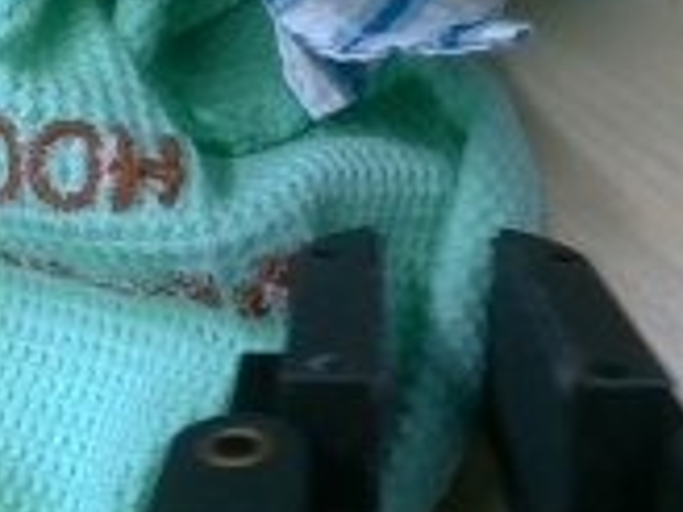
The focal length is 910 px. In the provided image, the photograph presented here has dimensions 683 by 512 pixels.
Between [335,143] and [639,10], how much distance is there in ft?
0.22

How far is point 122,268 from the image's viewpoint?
9.5 centimetres

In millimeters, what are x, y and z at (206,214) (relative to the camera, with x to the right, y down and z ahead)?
(-14, -4, 95)

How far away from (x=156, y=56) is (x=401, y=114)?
3.2 centimetres

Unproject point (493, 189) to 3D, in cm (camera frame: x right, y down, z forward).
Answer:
(1.7, -0.7, 10.0)

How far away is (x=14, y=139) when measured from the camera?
96 mm

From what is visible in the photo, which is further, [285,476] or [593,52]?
[593,52]

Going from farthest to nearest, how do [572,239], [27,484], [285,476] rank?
[572,239] > [27,484] > [285,476]

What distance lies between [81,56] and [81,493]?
48 millimetres

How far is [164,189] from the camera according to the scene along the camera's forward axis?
0.10 m

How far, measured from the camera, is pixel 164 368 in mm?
93

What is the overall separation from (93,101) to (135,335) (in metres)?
0.03

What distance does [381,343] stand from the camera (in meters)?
0.07

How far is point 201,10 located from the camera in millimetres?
121

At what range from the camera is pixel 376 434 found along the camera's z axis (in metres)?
0.07

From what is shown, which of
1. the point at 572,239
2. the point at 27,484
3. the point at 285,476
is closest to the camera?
the point at 285,476

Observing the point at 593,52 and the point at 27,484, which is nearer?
the point at 27,484

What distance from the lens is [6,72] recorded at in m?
0.10

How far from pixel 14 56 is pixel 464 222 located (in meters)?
0.05

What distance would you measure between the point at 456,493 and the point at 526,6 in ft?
0.28

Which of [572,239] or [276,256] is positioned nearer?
[276,256]

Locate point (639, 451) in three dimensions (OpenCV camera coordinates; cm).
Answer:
(2.3, 1.5, 7.0)

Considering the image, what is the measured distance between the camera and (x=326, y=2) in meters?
0.10
